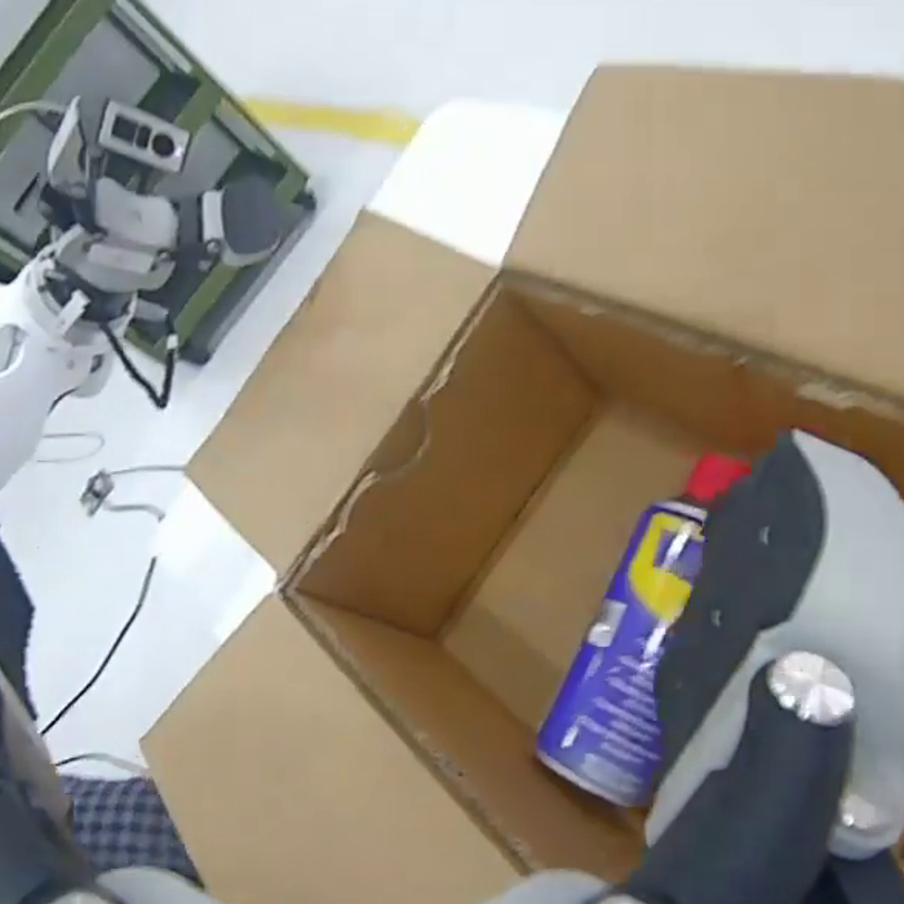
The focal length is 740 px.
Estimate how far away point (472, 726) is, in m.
0.418
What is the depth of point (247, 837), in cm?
37.1
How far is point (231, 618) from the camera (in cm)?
69.0
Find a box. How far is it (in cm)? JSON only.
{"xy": [886, 216], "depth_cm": 27.7}
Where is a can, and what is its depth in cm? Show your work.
Pixel: (621, 664)
Edge pixels: (585, 792), (671, 499)
Size in pixels = √((671 − 585)² + (792 − 499)²) = 305 px
Actual size ≈ 15.5 cm
Distance from the camera = focal length × actual size ÷ size in pixels = 740 × 15.5 ÷ 305 = 37.6 cm
